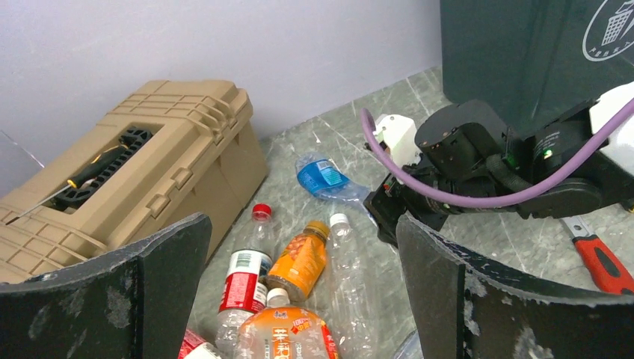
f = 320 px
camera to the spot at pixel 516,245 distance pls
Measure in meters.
approx. 0.443 meters
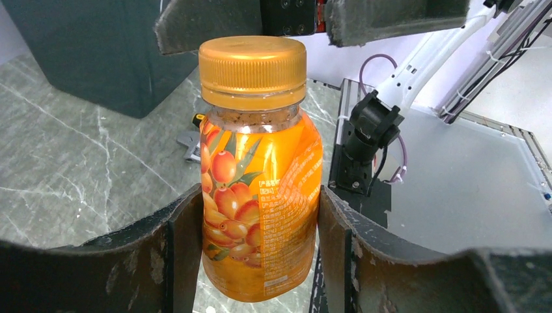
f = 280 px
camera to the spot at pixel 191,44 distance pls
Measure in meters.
approx. 0.136 meters
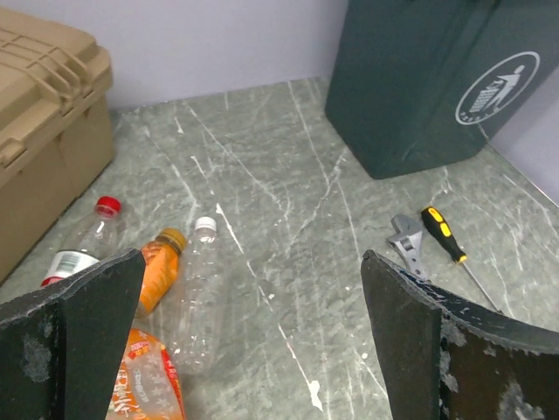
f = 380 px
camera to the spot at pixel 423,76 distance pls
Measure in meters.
approx. 0.510 meters
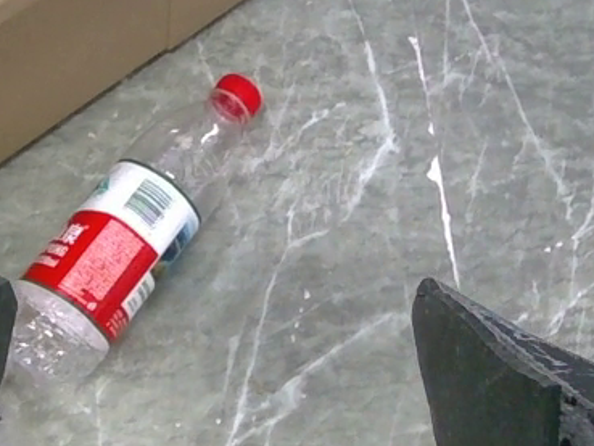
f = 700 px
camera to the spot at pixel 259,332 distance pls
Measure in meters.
approx. 0.424 meters
